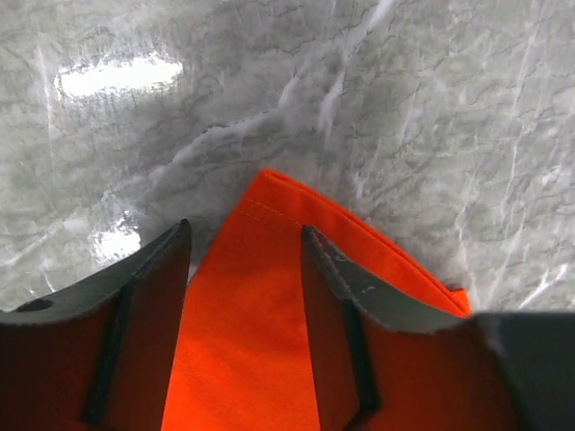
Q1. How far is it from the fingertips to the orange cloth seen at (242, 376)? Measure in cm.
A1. 6.9 cm from the fingertips.

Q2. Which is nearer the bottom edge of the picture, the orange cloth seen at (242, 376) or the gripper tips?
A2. The orange cloth seen at (242, 376) is closer to the bottom edge than the gripper tips.

